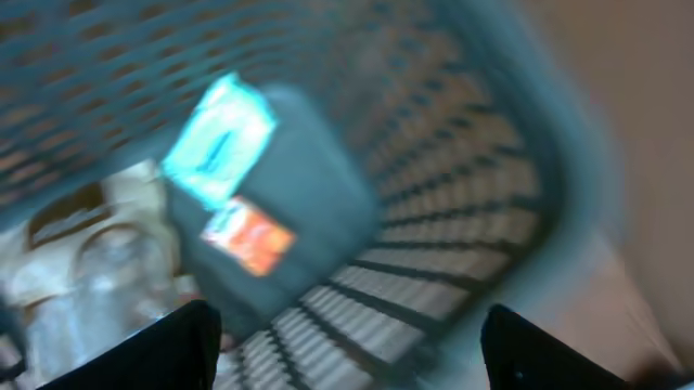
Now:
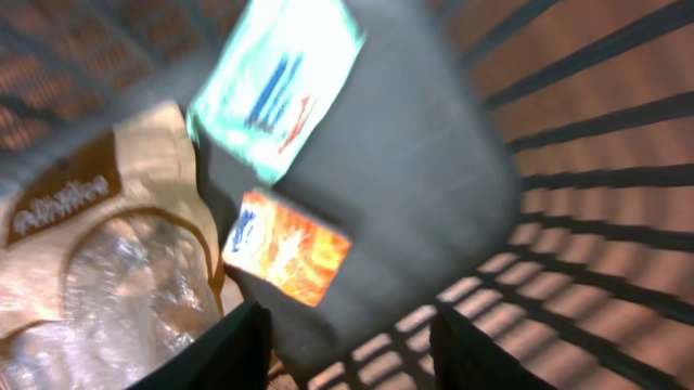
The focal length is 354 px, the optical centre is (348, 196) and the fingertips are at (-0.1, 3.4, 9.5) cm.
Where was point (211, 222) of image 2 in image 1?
[173, 237]
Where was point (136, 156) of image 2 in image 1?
[127, 192]
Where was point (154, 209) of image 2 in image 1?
[136, 225]
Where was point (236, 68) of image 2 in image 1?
[194, 139]
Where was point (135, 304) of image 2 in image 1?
[120, 286]
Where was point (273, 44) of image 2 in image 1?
[219, 124]
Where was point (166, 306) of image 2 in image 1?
[140, 288]
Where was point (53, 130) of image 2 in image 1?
[63, 178]
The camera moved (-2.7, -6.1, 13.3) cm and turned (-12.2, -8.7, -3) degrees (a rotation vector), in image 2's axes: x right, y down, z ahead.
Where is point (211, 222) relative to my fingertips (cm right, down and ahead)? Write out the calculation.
Same point in image 1: (173, 237)
Lens distortion: small
Corrected for the turn = (173, 237) rotated by (12.2, 8.7, 3) degrees = (236, 154)
Disparity in y = 154 - 222 = -68 px
Pixels from centre = 154 - 196 = -42 px
Depth = (focal length × move down - pixels from centre × move ahead) / disparity = (354 × (-6.1) - (-42) × 13.3) / (-68) = (-2159.4 - (-558.6)) / (-68) = -1600.8 / (-68) = 23.5 cm
Right of the camera = (x - centre x) × depth / focal length = (211 - 348) × 23.5 / 354 = -9.1 cm
Down from the camera = (y - centre y) × depth / focal length = (222 - 196) × 23.5 / 354 = 1.7 cm
From the fingertips = (right, down, depth) - fingertips = (-9.1, 1.7, 23.5) - (-0.1, 3.4, 9.5) = (-9.0, -1.7, 14.0) cm
Between the fingers? no
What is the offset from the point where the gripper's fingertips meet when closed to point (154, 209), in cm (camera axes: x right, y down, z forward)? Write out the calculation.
Same point in image 1: (136, 225)
Lens distortion: small
Corrected for the turn = (136, 225) rotated by (12.2, 8.7, 3) degrees = (203, 141)
Disparity in y = 141 - 209 = -68 px
Pixels from centre = 141 - 196 = -55 px
Depth = (focal length × move down - pixels from centre × move ahead) / disparity = (354 × (-6.1) - (-55) × 13.3) / (-68) = (-2159.4 - (-731.5)) / (-68) = -1427.9 / (-68) = 21.0 cm
Right of the camera = (x - centre x) × depth / focal length = (154 - 348) × 21.0 / 354 = -11.5 cm
Down from the camera = (y - centre y) × depth / focal length = (209 - 196) × 21.0 / 354 = 0.8 cm
From the fingertips = (right, down, depth) - fingertips = (-11.5, 0.8, 21.0) - (-0.1, 3.4, 9.5) = (-11.4, -2.6, 11.5) cm
Between the fingers? no
